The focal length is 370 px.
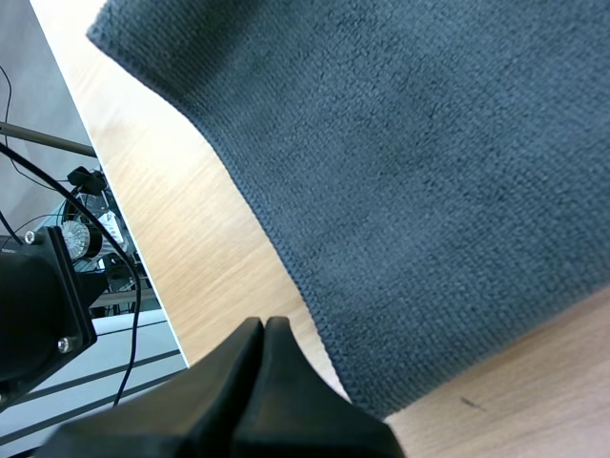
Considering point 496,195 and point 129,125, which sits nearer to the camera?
point 496,195

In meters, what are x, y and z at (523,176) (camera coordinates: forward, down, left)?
(0.098, -0.015, -0.057)

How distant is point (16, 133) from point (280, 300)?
0.96 meters

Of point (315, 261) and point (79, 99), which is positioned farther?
point (79, 99)

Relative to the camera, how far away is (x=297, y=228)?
128mm

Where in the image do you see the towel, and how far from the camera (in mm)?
(429, 162), 111 mm

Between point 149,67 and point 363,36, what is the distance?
78mm

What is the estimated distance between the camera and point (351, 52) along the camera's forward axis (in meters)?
0.12

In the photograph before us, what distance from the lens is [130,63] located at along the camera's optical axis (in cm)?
13.3

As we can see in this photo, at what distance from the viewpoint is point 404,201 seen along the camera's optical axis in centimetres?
11.3

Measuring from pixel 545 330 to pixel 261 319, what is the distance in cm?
10.2

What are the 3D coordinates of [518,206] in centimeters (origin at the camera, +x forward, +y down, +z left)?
(9.8, -0.7, -5.6)

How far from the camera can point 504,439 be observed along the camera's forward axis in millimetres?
116

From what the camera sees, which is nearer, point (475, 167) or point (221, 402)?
point (221, 402)

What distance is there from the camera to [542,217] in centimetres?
9.5

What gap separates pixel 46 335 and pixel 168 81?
0.532 feet

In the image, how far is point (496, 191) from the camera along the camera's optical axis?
0.10 meters

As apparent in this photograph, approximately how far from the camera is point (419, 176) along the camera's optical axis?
11.2 centimetres
